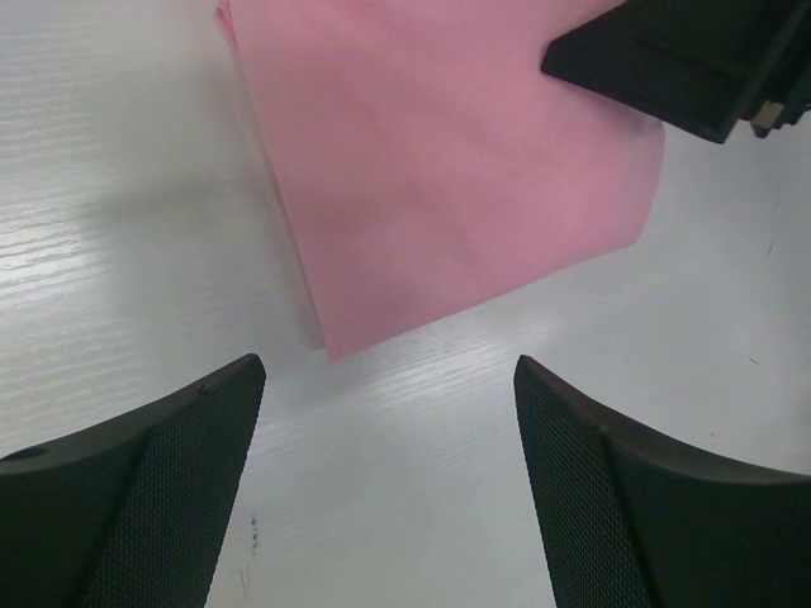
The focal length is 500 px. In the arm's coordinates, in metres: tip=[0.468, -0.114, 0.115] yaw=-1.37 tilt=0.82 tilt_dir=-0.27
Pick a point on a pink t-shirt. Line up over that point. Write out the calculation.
Pink t-shirt: at (444, 165)
Where the gripper would land: (302, 310)
Error right in the picture ≈ 0.066 m
Error up in the picture ≈ 0.069 m
Picture right, in the arm's axes = (cos(yaw), sin(yaw)) = (cos(-1.37), sin(-1.37)) = (0.199, -0.980)
Picture up, in the arm's axes = (-sin(yaw), cos(yaw)) = (0.980, 0.199)
Move = error right × picture right + error up × picture up = 0.066 × (0.199, -0.980) + 0.069 × (0.980, 0.199) = (0.081, -0.051) m
New position = tip + move = (0.468, -0.114) + (0.081, -0.051) = (0.549, -0.165) m
Length of the move = √(0.081² + (-0.051)²) = 0.096 m
Lined up already (within 0.02 m)? 0.096 ≥ 0.02, so no
